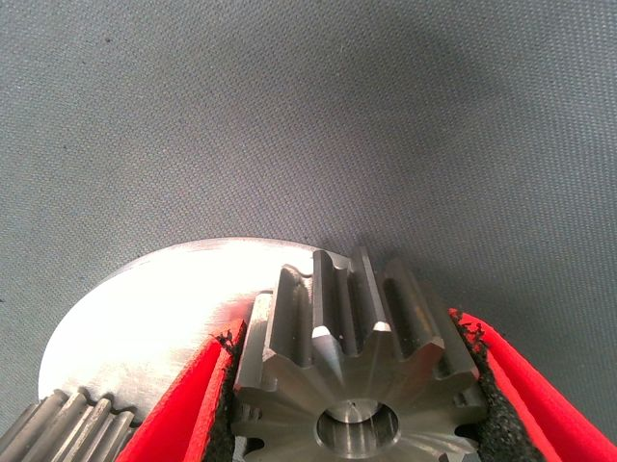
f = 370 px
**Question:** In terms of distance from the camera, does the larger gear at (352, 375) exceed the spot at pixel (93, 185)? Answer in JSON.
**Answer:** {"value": false}

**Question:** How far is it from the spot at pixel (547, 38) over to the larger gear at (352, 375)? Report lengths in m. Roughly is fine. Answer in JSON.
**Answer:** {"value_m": 0.08}

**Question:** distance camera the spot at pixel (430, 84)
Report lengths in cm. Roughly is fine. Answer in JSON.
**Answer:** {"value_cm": 8}

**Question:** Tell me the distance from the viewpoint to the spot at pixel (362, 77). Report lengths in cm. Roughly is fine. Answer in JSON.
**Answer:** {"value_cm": 8}

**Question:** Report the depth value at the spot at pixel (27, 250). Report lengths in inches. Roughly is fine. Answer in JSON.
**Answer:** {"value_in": 4}

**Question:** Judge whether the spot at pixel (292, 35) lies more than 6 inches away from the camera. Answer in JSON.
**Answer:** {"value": false}

